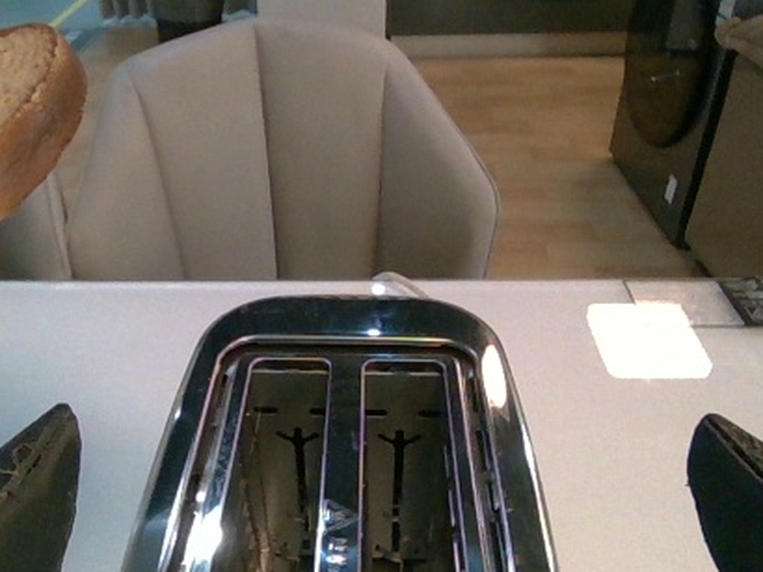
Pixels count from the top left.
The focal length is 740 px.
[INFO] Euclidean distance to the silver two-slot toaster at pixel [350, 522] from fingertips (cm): 17.7
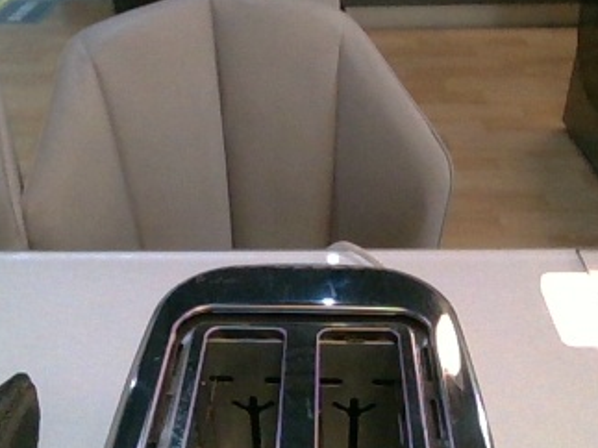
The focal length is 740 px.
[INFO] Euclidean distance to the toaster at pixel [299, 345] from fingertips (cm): 23.5
